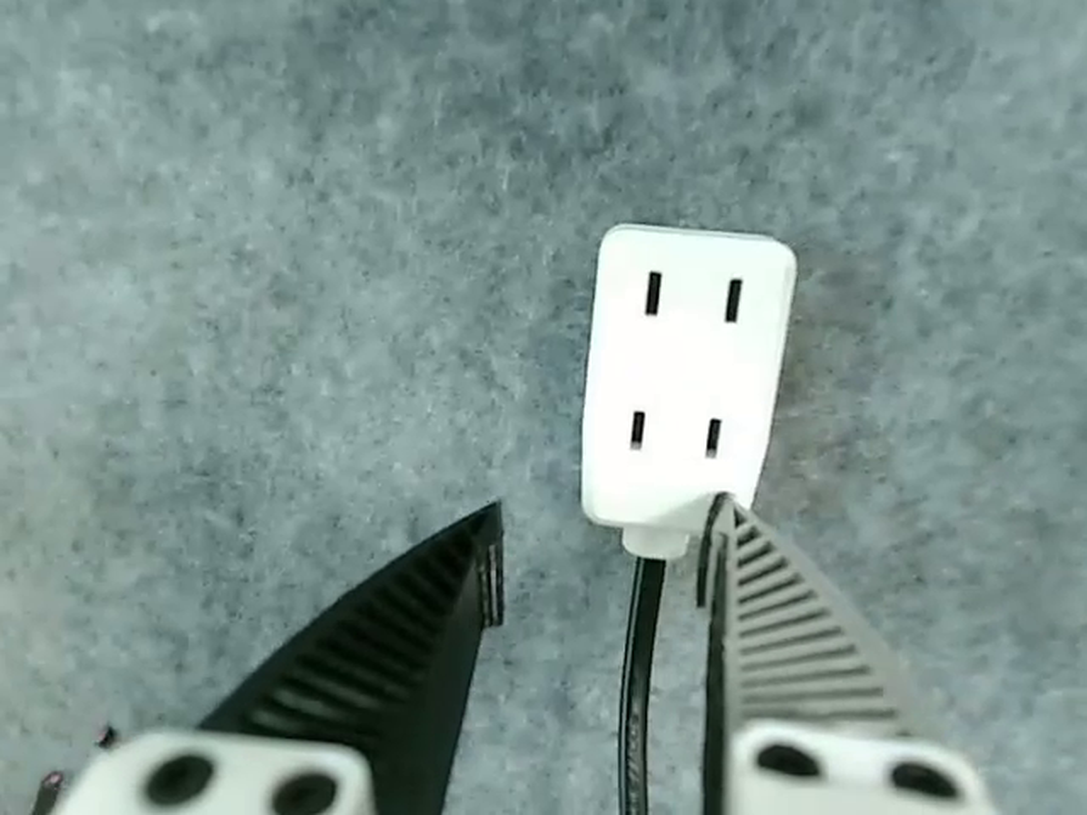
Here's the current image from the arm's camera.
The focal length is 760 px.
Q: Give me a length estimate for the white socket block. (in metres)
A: The real-world length of the white socket block comes to approximately 0.047 metres.
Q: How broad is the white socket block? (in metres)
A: A grasp on the white socket block requires a jaw opening of about 0.029 metres.
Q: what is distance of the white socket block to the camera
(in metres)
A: From where the picture was taken, the white socket block is about 0.119 metres away.
